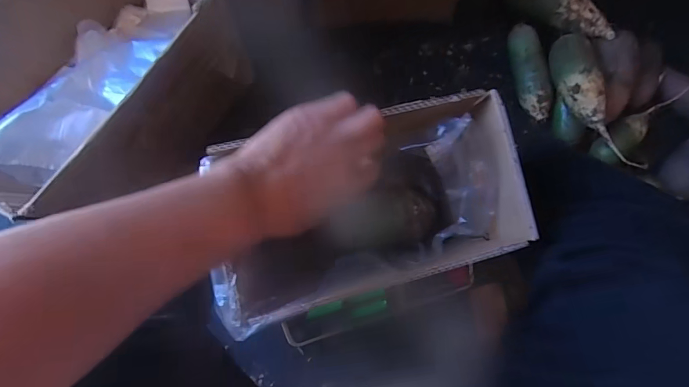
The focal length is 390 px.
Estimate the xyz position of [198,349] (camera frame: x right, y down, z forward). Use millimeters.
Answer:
(-135, 146, 359)

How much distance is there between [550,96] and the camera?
0.688 metres

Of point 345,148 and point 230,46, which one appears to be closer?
point 345,148

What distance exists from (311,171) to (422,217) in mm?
245

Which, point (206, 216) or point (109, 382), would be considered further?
point (109, 382)

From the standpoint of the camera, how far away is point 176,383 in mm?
334

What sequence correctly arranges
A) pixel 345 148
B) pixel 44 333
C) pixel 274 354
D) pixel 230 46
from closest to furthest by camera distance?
pixel 44 333, pixel 345 148, pixel 230 46, pixel 274 354

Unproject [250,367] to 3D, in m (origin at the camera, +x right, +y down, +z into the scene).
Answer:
(-0.153, 0.284, 0.625)

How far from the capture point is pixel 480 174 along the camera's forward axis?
370 millimetres

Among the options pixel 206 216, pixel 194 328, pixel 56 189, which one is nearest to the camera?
pixel 206 216

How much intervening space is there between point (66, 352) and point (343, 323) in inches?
19.05

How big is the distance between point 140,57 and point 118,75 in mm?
36

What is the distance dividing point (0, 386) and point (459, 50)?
765 millimetres

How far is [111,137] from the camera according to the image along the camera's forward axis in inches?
17.94

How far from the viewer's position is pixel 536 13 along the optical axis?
27.89 inches

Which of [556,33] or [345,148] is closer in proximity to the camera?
[345,148]

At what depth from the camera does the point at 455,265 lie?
32.5cm

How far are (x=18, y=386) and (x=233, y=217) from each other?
11.6 cm

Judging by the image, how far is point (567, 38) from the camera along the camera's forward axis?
26.16 inches

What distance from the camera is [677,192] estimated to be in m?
0.705

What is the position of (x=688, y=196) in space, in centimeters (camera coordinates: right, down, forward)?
(62.5, 0.7, 69.3)

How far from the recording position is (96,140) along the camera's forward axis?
441 mm

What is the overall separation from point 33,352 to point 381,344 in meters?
0.570
